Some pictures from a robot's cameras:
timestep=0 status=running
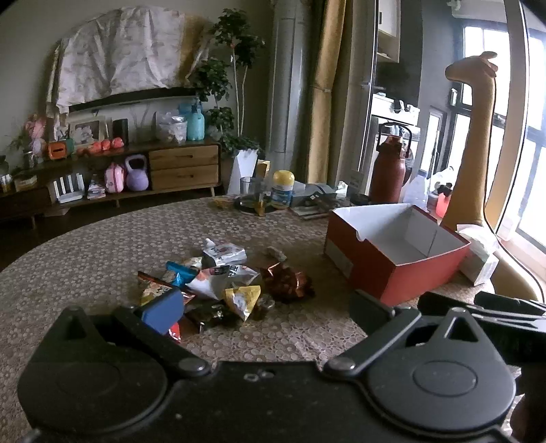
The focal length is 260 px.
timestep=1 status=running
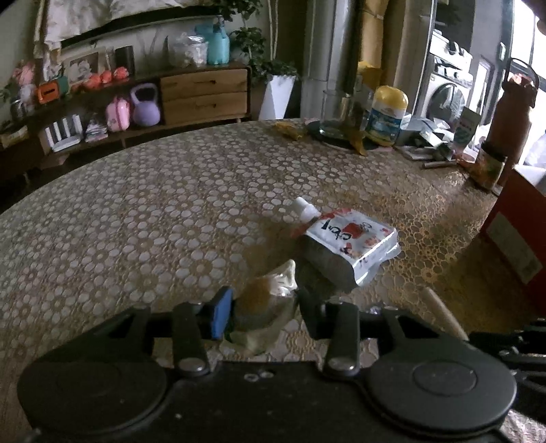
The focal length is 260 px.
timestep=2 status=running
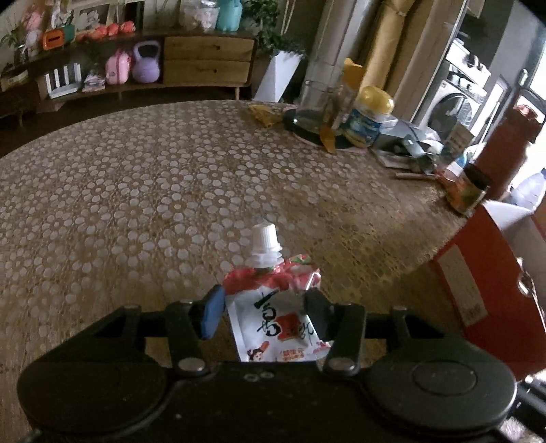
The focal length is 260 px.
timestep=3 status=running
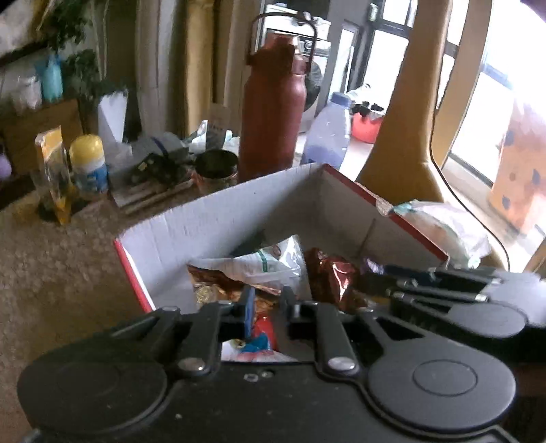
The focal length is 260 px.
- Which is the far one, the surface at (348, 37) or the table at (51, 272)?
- The surface at (348, 37).
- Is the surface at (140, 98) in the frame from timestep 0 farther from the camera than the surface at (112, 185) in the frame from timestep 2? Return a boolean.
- True
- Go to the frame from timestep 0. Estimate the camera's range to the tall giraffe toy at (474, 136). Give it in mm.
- Around 687 millimeters.
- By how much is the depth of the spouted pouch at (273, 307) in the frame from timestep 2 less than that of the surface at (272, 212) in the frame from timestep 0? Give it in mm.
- 589 millimeters.
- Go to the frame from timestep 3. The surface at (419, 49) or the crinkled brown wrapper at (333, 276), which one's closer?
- The crinkled brown wrapper at (333, 276).
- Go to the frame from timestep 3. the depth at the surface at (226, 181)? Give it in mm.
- Around 336 millimeters.
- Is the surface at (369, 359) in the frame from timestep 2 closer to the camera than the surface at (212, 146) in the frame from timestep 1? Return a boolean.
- True
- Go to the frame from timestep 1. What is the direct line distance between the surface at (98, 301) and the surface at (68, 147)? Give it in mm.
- Around 1607 millimeters.
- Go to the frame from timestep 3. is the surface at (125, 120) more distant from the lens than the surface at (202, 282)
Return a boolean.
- True
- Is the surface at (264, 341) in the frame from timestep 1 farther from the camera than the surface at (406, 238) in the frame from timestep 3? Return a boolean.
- False
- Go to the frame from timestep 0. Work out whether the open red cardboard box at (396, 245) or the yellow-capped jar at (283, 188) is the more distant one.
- The yellow-capped jar.
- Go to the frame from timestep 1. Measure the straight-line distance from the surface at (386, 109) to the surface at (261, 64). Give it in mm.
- Around 1197 millimeters.
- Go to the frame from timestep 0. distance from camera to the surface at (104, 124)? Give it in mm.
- Around 1539 millimeters.
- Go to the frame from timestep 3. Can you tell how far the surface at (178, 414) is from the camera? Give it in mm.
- Around 42 millimeters.
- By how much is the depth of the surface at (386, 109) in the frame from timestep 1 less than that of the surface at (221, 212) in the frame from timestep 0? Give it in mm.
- 351 millimeters.
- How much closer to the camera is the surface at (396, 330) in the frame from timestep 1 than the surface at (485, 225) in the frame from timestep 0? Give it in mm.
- 662 millimeters.
